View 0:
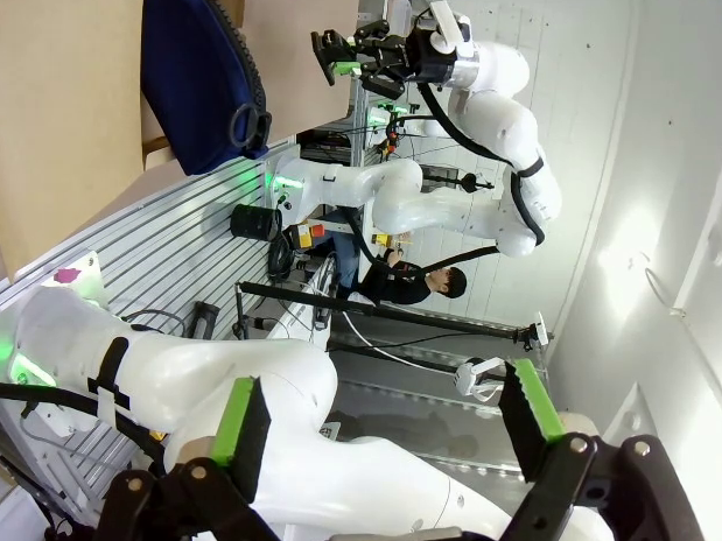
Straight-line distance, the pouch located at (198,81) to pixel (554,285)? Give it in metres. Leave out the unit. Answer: 3.8
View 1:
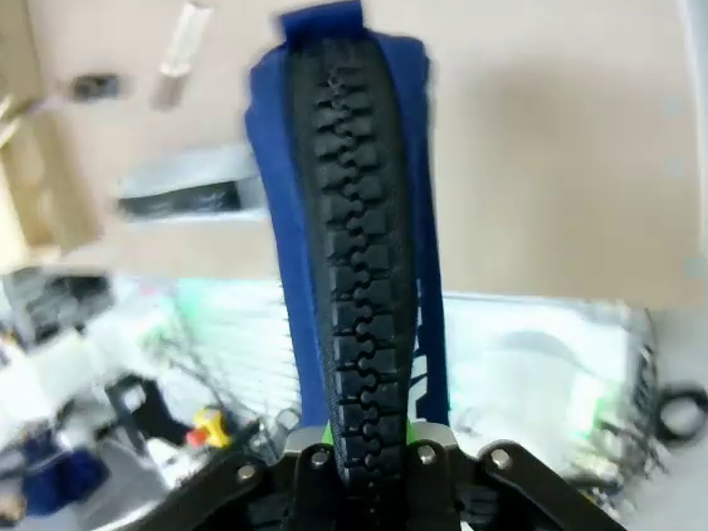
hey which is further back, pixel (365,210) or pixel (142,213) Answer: pixel (142,213)
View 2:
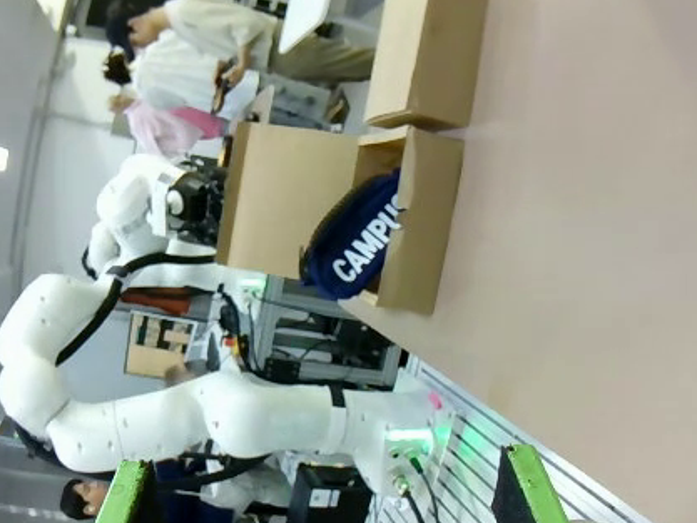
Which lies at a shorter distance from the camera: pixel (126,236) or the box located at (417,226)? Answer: box located at (417,226)
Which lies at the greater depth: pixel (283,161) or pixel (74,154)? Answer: pixel (74,154)
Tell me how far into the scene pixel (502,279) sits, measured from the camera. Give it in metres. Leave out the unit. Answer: 0.7
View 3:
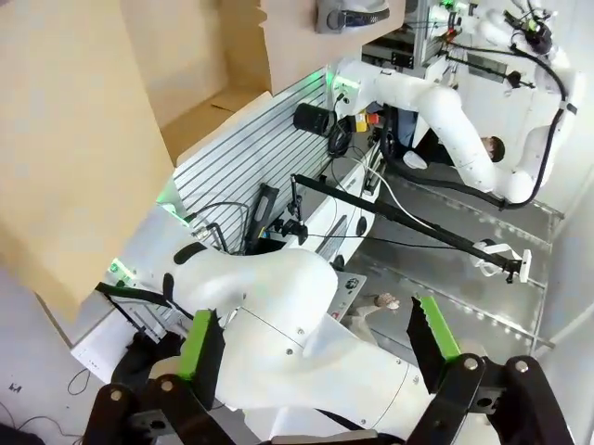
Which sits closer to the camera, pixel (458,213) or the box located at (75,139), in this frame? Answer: box located at (75,139)
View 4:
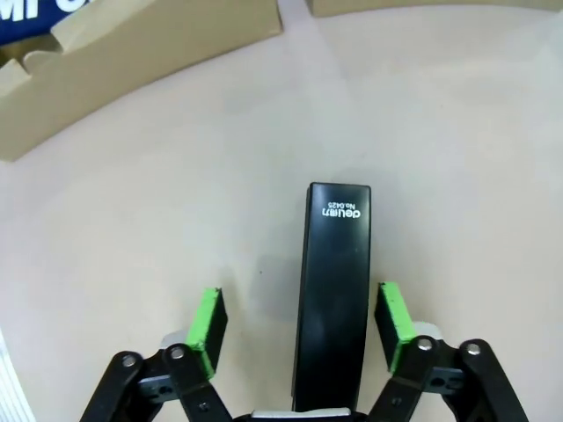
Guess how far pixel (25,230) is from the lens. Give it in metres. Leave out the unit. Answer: 0.2
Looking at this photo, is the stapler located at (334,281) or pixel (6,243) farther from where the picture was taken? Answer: pixel (6,243)
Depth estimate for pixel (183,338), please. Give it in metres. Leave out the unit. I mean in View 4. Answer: 0.1
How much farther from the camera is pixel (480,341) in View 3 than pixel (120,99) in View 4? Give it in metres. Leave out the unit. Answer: 2.2
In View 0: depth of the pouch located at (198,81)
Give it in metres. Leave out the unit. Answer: 0.3
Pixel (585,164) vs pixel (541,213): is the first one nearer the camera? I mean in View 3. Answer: yes
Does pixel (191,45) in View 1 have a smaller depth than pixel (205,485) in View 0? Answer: no
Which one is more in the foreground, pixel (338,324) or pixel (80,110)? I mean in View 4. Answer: pixel (338,324)
